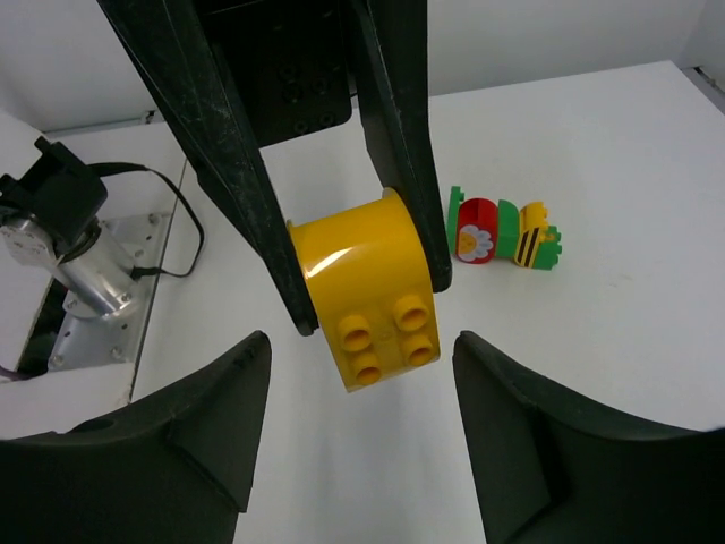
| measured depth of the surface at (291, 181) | 0.564 metres. |
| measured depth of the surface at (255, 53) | 0.137 metres. |
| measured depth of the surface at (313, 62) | 0.146 metres. |
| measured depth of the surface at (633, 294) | 0.416 metres. |
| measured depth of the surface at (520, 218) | 0.422 metres. |
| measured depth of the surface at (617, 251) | 0.447 metres. |
